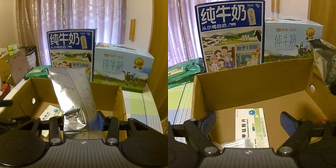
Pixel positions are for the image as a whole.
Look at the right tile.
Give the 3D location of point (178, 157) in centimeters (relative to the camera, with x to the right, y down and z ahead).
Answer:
(-3.6, 3.7, 4.8)

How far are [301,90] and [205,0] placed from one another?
124.6 cm

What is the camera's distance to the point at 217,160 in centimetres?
5.2

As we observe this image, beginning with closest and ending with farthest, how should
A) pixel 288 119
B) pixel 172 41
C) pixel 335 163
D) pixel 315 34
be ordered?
pixel 335 163 < pixel 288 119 < pixel 315 34 < pixel 172 41

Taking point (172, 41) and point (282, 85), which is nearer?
point (282, 85)

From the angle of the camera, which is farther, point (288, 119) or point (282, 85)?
point (282, 85)

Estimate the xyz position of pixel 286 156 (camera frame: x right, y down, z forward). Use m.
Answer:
(0.018, 0.037, 0.057)

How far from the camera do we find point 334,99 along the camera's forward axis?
289 millimetres

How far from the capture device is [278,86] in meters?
0.36

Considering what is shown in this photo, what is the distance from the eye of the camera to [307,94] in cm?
40.7

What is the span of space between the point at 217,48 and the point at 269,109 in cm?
26.1

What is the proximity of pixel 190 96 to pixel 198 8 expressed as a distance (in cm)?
29.0

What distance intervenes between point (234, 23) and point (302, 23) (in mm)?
263

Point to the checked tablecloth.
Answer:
[169,103]

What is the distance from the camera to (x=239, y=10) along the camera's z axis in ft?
1.16

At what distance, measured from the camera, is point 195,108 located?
0.20 metres

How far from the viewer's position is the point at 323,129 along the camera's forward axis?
0.269 ft

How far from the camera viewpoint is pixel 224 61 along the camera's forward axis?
1.479 ft
